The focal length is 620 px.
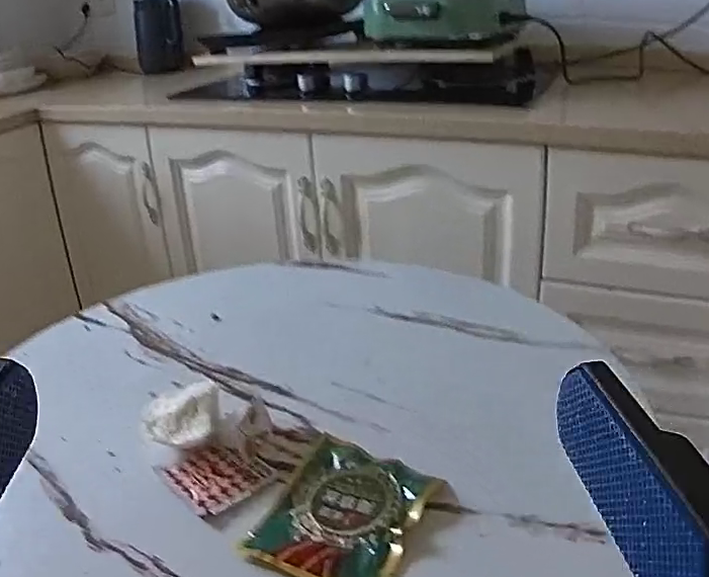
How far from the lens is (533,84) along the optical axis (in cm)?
109.1

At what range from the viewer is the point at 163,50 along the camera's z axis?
1676 mm

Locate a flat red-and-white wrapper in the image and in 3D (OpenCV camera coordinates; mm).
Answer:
(215, 478), at (-92, 133, 411)

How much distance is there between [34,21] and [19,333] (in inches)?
44.93

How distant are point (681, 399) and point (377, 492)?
30.97 inches

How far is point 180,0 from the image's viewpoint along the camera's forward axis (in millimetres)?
1713

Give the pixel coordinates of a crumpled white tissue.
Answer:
(183, 412)

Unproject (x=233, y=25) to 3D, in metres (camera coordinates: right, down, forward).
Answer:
(-0.347, -0.756, 1.674)

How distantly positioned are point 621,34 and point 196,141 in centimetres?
97.1

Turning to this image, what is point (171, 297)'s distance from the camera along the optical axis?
0.646 metres

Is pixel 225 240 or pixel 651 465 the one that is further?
pixel 225 240

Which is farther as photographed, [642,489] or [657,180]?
[657,180]

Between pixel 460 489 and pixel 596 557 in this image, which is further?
pixel 460 489

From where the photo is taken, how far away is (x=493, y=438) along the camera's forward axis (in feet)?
1.428

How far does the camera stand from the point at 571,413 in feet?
0.374

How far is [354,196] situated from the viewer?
1.077 m

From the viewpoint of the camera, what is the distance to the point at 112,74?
72.58 inches

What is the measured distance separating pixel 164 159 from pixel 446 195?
61.9 centimetres

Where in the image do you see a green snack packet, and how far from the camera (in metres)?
[347,521], 0.369 metres

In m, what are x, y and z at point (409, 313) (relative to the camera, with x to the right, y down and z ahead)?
(0.052, 0.024, 0.601)
